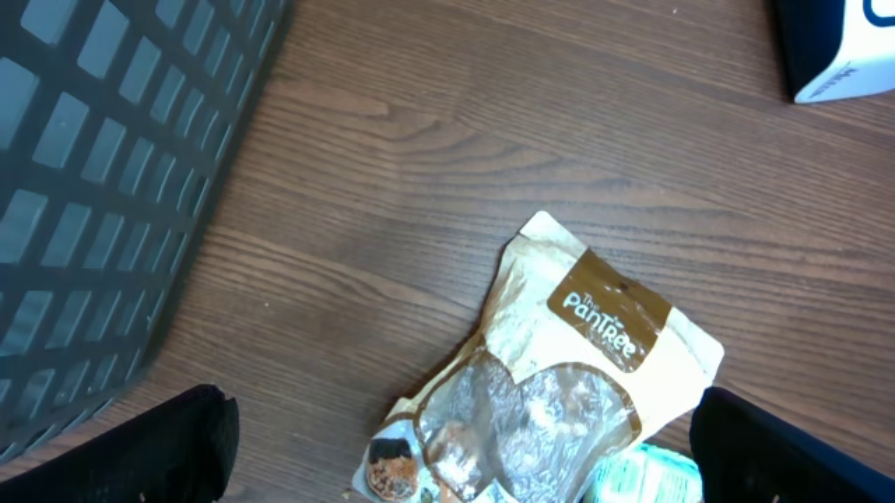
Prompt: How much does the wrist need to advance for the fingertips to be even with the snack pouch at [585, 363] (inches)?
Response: 6 in

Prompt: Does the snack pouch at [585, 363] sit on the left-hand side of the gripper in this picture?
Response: no

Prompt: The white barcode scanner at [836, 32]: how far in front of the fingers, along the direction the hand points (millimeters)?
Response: 258 mm

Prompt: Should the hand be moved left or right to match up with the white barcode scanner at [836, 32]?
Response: right

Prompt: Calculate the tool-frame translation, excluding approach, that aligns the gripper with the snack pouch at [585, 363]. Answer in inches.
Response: right: 3 in, then down: 5 in

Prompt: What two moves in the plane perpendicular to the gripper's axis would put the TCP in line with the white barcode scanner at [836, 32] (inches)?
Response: right: 10 in, then up: 3 in

